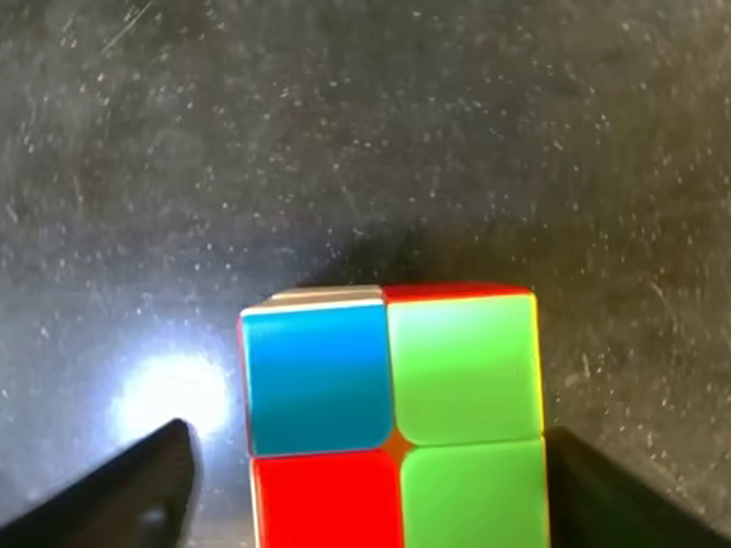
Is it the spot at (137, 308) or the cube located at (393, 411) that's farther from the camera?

spot at (137, 308)

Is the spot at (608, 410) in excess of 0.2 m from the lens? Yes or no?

no

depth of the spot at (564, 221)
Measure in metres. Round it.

0.13

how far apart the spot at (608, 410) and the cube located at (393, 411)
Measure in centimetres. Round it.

8

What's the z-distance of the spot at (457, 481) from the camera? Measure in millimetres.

80

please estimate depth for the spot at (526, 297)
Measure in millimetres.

80

